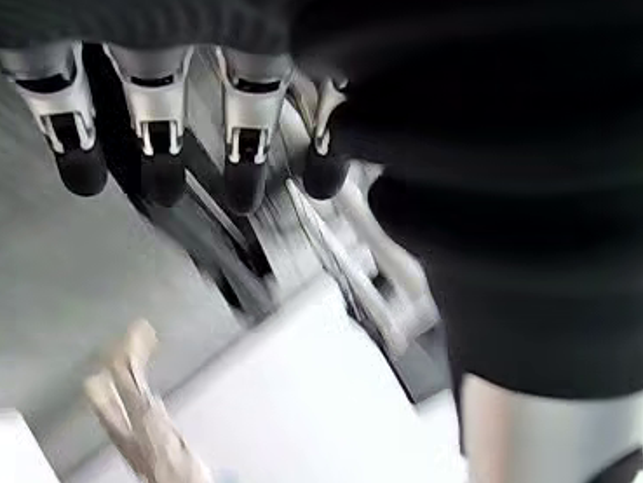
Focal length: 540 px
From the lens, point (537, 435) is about 149 millimetres away.
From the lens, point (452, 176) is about 69 millimetres away.
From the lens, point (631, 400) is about 133 millimetres away.
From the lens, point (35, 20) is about 78 millimetres away.
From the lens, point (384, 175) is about 79 millimetres away.
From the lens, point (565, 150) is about 61 millimetres away.
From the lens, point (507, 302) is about 111 millimetres away.
